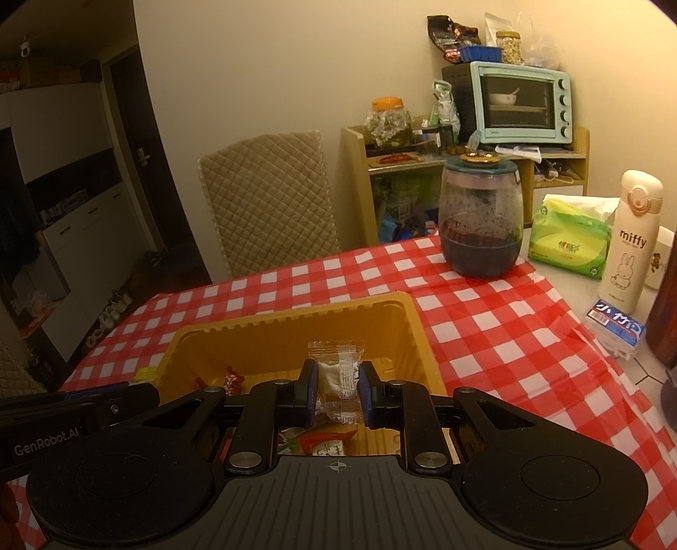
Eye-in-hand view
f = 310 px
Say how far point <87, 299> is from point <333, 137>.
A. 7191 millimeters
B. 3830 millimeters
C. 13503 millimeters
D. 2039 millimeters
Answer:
D. 2039 millimeters
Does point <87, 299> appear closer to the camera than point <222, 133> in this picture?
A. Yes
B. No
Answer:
B. No
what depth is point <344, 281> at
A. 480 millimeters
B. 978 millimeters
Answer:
A. 480 millimeters
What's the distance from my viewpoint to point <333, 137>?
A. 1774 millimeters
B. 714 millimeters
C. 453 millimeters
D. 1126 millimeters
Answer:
D. 1126 millimeters
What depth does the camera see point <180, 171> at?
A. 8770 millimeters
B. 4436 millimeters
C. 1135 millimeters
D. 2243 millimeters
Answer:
C. 1135 millimeters
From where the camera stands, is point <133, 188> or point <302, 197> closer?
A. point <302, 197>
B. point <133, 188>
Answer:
A. point <302, 197>
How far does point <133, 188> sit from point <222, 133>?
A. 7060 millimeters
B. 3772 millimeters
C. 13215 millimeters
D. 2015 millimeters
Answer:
D. 2015 millimeters
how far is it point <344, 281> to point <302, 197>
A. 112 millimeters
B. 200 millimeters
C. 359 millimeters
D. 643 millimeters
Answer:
D. 643 millimeters
